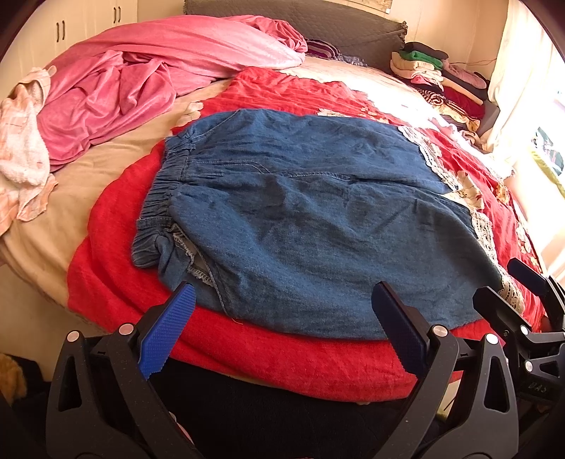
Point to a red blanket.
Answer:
(283,357)

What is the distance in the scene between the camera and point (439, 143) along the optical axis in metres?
0.450

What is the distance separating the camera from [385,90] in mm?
793

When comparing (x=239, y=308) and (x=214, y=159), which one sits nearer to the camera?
(x=239, y=308)

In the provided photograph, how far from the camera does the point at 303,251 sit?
19.1 centimetres

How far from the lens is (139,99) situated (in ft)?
1.172

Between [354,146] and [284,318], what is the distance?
0.293 m

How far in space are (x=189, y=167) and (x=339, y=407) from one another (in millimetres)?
283

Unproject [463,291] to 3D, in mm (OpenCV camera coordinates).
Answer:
(217, 79, 183)

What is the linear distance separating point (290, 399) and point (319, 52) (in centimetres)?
192.6

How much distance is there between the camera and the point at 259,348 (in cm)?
14.2

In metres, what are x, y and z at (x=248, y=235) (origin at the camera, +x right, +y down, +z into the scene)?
(-0.029, 0.009, 0.188)

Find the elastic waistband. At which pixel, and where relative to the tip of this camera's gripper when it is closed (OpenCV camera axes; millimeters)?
(159, 198), offset (-121, -62, 60)

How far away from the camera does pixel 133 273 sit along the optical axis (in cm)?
15.8

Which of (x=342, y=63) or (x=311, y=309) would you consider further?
(x=342, y=63)

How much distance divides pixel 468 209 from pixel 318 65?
1.172 metres

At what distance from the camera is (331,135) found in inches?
13.11

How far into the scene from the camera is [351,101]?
51.0 cm

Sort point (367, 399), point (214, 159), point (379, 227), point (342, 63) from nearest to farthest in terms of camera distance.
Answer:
point (367, 399) < point (379, 227) < point (214, 159) < point (342, 63)
